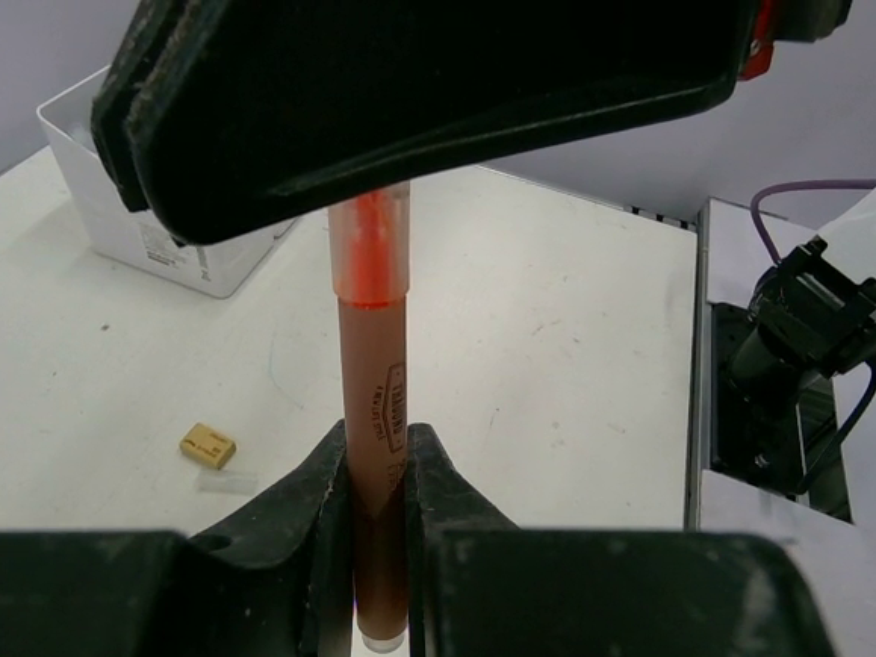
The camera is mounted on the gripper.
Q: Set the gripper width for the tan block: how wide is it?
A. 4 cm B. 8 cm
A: A. 4 cm
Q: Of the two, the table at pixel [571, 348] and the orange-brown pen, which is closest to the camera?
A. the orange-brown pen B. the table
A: A. the orange-brown pen
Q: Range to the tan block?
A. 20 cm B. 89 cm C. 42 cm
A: C. 42 cm
